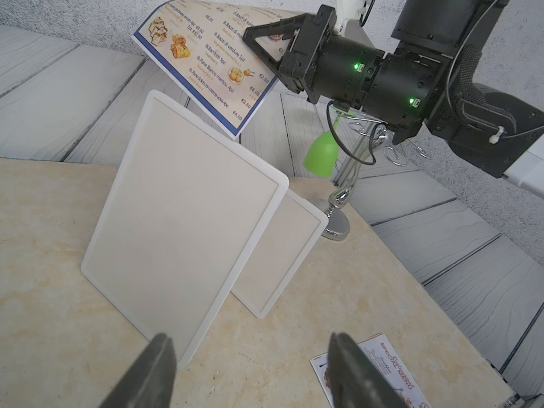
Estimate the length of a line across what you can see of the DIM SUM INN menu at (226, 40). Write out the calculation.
Physical span: about 12.2 cm
Opposite edges: (182, 87), (259, 7)
Span in pixels = sqrt((259 - 182)^2 + (87 - 7)^2) = 111 px
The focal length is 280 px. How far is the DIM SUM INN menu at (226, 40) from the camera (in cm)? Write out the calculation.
Distance from the camera = focal length * physical span / span in pixels = 280 * 12.2 / 111 = 30.8 cm
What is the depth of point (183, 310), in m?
0.38
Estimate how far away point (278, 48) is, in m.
0.30
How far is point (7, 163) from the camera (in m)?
0.53
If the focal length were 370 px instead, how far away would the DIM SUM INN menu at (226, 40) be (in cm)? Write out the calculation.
Distance from the camera = focal length * physical span / span in pixels = 370 * 12.2 / 111 = 40.7 cm
